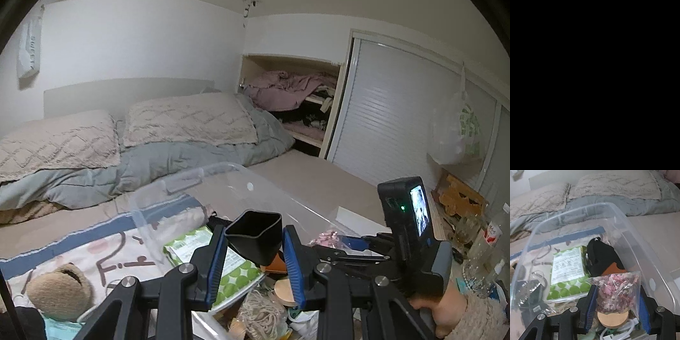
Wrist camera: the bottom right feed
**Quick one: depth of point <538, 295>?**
approx. 0.336 m

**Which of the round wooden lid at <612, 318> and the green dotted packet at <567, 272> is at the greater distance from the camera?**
the green dotted packet

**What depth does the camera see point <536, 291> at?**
approx. 0.336 m

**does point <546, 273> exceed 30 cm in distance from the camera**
yes

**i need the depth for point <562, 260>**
approx. 0.312 m

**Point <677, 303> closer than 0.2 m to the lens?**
yes

